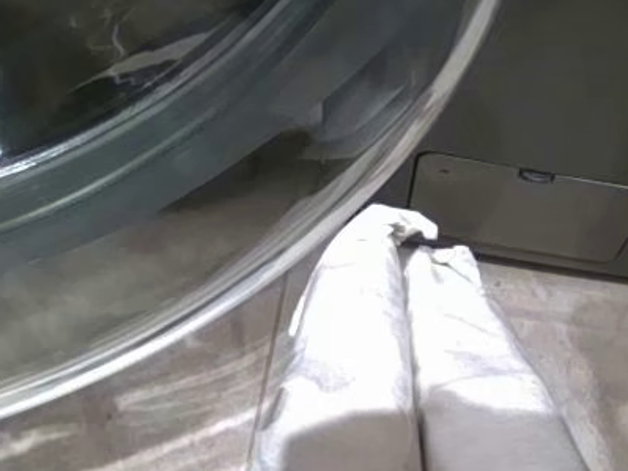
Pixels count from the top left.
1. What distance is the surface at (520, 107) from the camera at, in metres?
Approximately 0.66 m.
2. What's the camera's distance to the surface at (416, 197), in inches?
Approximately 30 in.
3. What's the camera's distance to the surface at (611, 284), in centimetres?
That's 84 cm.
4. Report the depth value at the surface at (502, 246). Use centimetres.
That's 81 cm.
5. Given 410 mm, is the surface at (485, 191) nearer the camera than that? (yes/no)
No
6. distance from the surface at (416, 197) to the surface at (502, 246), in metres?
Approximately 0.09 m.
